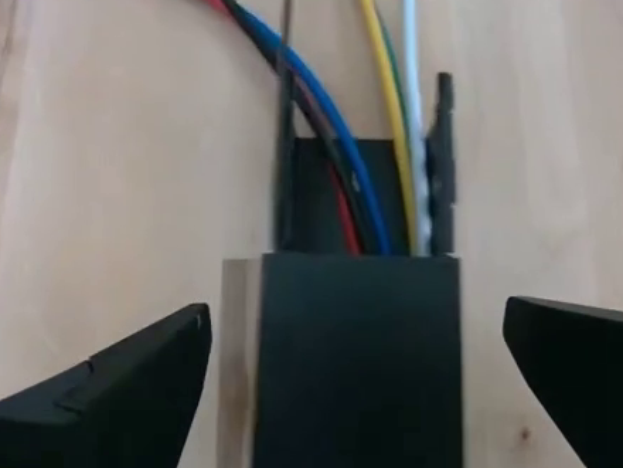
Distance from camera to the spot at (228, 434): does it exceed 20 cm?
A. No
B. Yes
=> A.
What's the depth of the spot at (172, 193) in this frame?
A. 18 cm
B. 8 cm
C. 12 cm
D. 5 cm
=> A.
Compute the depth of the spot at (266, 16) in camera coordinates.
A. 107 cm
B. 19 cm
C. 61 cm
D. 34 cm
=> B.
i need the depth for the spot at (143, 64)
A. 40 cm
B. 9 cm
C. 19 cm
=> C.
